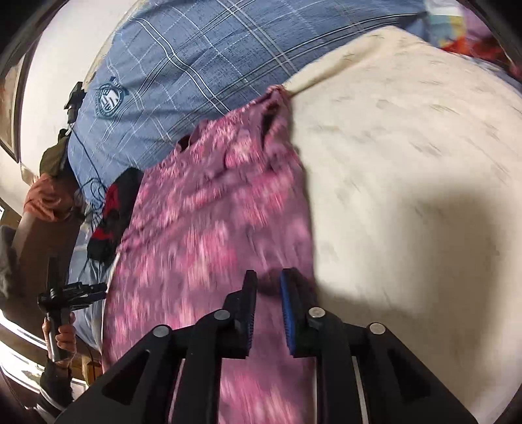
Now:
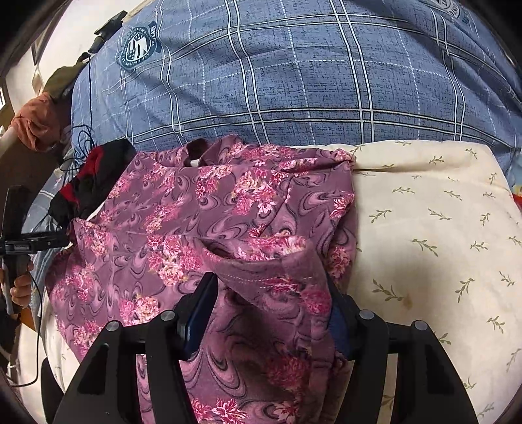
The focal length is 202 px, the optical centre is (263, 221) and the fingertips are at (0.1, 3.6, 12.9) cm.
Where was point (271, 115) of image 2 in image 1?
[223, 94]
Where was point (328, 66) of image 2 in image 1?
[239, 44]
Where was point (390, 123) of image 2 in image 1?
[301, 54]
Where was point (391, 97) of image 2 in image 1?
[290, 37]
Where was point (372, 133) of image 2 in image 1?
[293, 68]
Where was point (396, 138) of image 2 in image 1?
[312, 60]
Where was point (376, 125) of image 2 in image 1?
[292, 60]
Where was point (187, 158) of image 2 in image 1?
[181, 150]
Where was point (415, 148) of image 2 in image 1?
[328, 59]
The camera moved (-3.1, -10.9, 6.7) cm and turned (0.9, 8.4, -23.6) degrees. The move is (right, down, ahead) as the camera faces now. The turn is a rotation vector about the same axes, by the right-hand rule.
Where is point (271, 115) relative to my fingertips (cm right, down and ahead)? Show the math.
Same point in image 1: (223, 94)
Lens distortion: too large to triangulate
Estimated depth ≈ 25.8 cm
Right of the camera ≈ 1.1 cm
Down from the camera ≈ -14.9 cm
From the fingertips = (right, down, depth) − fingertips = (1.1, -14.9, 25.8) − (0.1, 3.6, 12.9) = (1.0, -18.5, 12.9) cm
Would closing now pinch that exact spot? no
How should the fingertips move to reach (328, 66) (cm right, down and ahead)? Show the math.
Same point in image 1: (239, 44)
Lens distortion: too large to triangulate
Estimated depth ≈ 19.1 cm
Right of the camera ≈ 8.3 cm
Down from the camera ≈ -19.7 cm
From the fingertips = (right, down, depth) − fingertips = (8.3, -19.7, 19.1) − (0.1, 3.6, 12.9) = (8.2, -23.3, 6.2) cm
Would closing now pinch that exact spot? no
